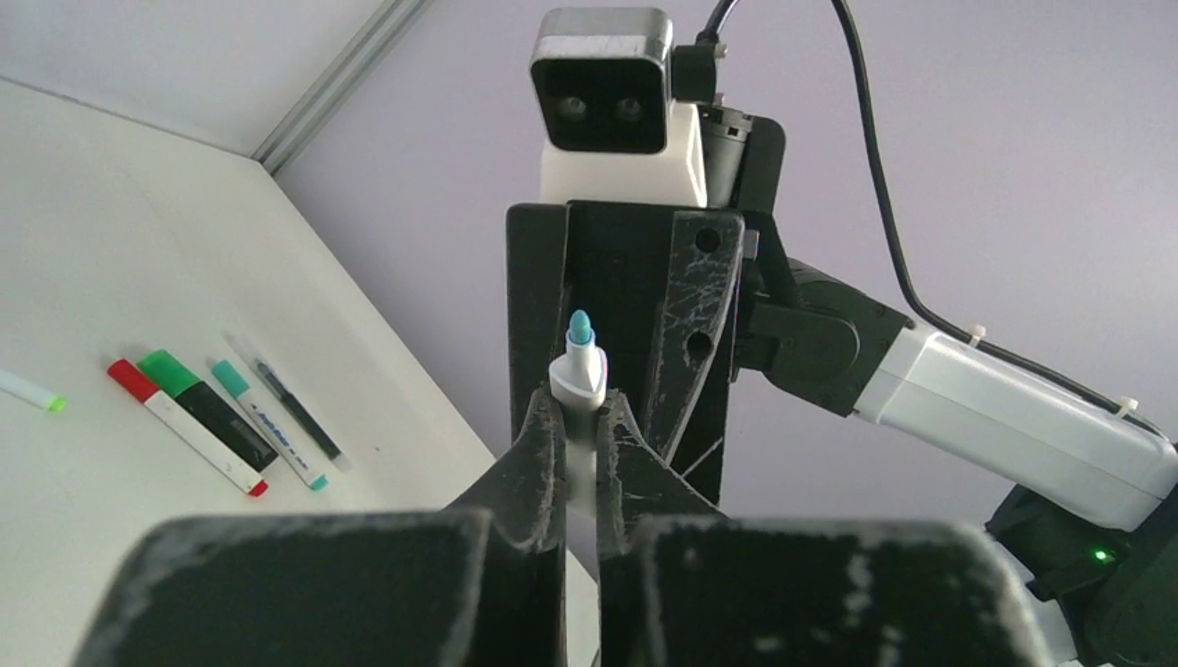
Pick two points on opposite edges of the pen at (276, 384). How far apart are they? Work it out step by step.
Actual size ≈ 14.6 cm
Endpoints: (234, 336), (349, 469)
Size in the image = sqrt((349 - 234)^2 + (469 - 336)^2) = 176 px
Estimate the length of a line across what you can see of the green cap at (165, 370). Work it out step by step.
Actual size ≈ 3.3 cm
Endpoints: (149, 355), (186, 390)
Size in the image = sqrt((186 - 149)^2 + (390 - 355)^2) = 51 px
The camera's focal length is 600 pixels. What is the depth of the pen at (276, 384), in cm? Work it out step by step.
Depth = focal length * actual size / size in the image = 600 * 14.6 / 176 = 49.8 cm
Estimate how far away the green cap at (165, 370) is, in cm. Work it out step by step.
Depth = focal length * actual size / size in the image = 600 * 3.3 / 51 = 38.8 cm
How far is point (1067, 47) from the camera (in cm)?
61.5
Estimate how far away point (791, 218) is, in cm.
67.4
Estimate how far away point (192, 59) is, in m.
0.618
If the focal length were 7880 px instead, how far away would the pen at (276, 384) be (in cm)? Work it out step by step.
Depth = focal length * actual size / size in the image = 7880 * 14.6 / 176 = 653.7 cm
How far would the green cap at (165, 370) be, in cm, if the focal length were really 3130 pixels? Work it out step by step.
Depth = focal length * actual size / size in the image = 3130 * 3.3 / 51 = 202.5 cm
